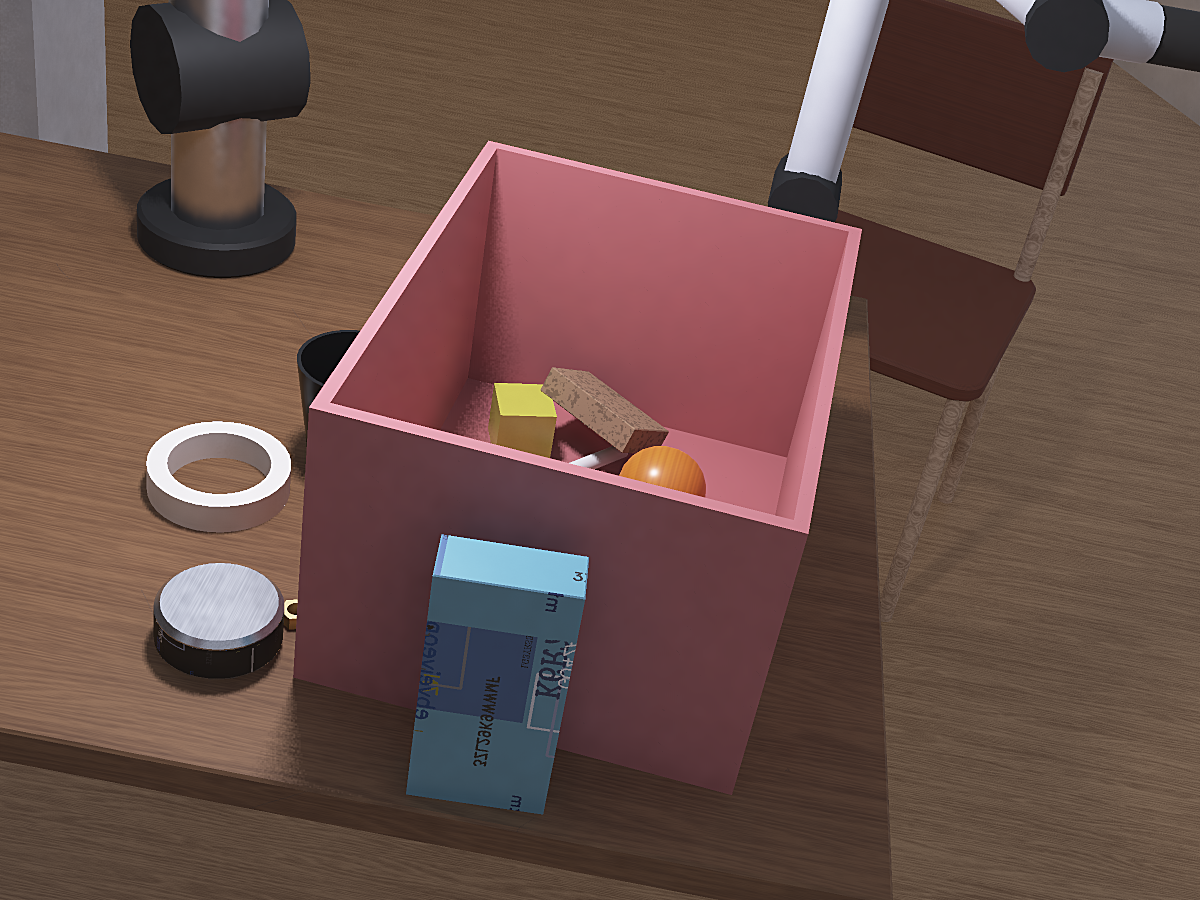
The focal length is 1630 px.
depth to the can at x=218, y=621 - 106 centimetres.
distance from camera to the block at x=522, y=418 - 128 centimetres.
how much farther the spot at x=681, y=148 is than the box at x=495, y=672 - 299 centimetres.
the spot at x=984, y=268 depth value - 265 centimetres.
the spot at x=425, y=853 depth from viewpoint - 209 centimetres.
